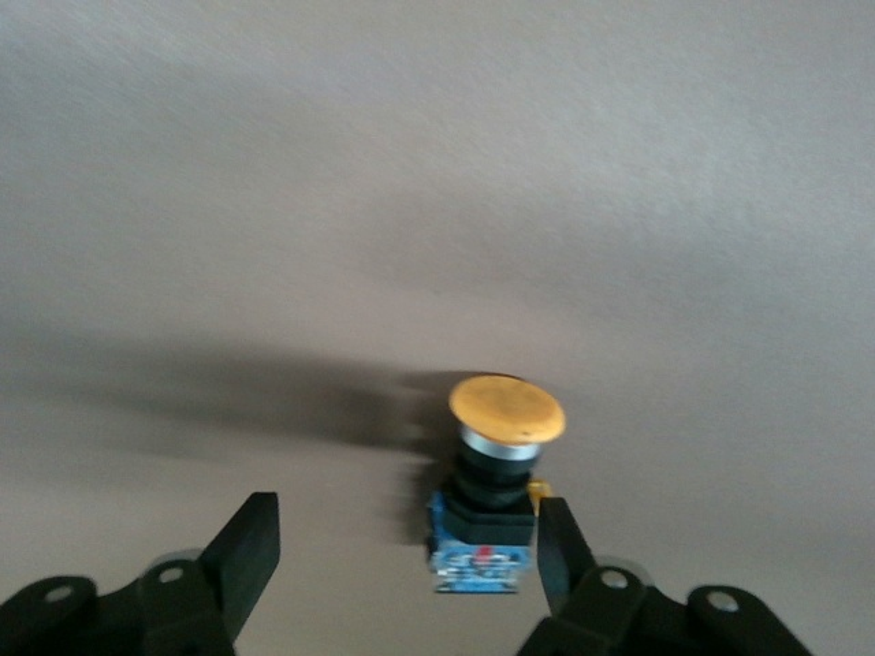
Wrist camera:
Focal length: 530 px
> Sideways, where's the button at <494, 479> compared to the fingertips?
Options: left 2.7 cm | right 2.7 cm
right 2.7 cm
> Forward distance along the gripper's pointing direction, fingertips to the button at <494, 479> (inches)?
0.3 in
